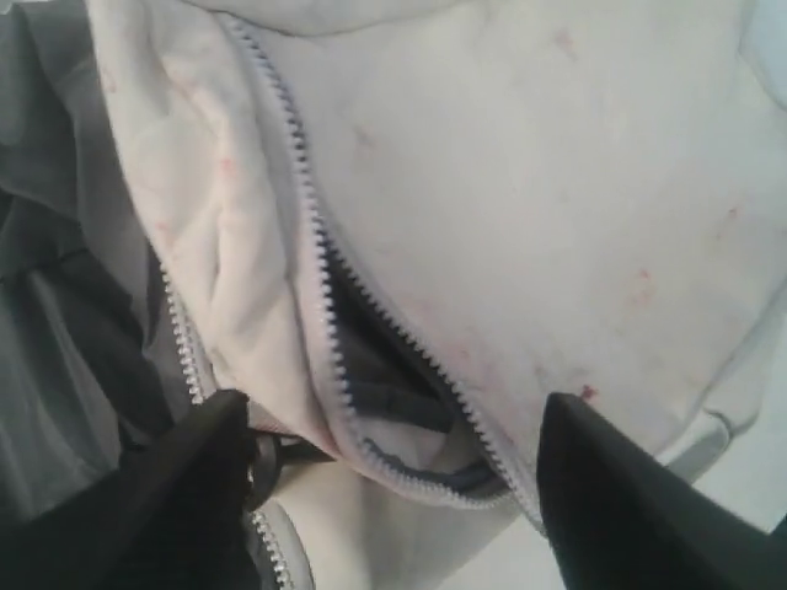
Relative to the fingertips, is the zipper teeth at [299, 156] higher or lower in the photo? In the photo, the zipper teeth at [299, 156] appears higher than the fingertips.
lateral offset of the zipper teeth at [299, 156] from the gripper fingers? 28 mm left to line up with the zipper teeth at [299, 156].
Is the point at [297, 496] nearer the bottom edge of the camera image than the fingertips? Yes.
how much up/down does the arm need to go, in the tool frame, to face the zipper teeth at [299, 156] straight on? About 41 mm up.
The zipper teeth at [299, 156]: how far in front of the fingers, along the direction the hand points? That'd be 71 mm.
